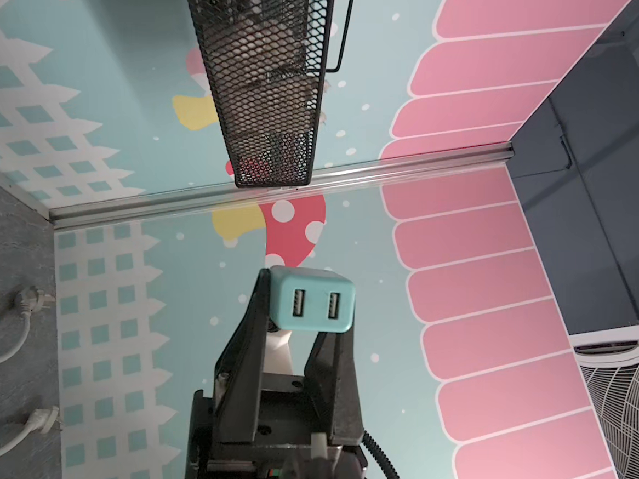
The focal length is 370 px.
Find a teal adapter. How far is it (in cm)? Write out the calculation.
Location: (311, 294)
Endpoints: (270, 297), (354, 302)
Span in the image = sqrt((354 - 270)**2 + (302 - 297)**2) = 84 px
Physical span ~ 4.3 cm
Distance from the camera = focal length * physical span / span in the image = 370 * 4.3 / 84 = 18.9 cm
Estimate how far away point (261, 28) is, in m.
0.23
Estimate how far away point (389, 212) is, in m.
0.78
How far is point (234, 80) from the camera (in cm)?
26.8
